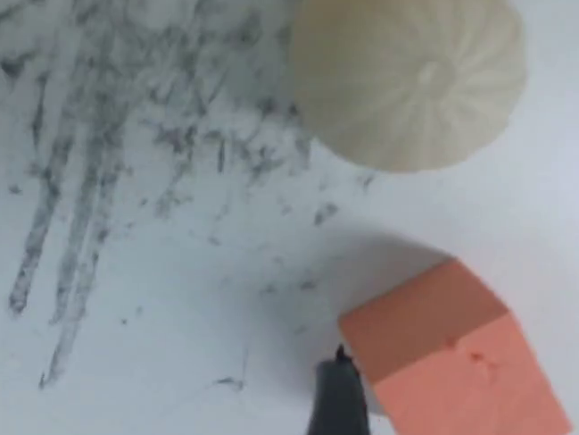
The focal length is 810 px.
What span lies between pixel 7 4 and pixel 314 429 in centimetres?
13.2

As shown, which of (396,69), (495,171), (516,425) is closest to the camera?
(396,69)

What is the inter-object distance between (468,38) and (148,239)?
0.292 ft

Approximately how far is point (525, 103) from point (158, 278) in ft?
0.329

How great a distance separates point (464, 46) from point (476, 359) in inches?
2.64

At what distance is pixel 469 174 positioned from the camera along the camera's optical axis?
0.207 m

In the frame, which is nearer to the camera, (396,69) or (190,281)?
(396,69)

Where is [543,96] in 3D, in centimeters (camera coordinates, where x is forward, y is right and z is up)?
(20.4, 6.2, 2.9)

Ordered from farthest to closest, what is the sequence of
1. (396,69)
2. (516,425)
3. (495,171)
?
(495,171) → (516,425) → (396,69)

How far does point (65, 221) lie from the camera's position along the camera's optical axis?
0.195 metres

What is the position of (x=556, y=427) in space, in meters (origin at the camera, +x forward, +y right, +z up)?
(0.187, 0.059, -0.047)

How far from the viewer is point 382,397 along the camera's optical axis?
17.9 cm

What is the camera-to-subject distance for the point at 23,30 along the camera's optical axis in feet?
0.600

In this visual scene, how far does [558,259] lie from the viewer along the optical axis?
21.5 centimetres

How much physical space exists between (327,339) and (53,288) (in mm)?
72

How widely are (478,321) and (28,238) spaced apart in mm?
108

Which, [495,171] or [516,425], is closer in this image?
[516,425]

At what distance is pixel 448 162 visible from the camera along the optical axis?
0.563ft

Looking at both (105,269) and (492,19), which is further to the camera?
(105,269)

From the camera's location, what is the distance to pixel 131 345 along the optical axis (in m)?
0.205

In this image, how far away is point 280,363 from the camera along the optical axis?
0.212 m

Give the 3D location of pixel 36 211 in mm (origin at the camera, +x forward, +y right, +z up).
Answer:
(193, -62, 2)

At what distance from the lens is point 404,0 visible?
0.522ft
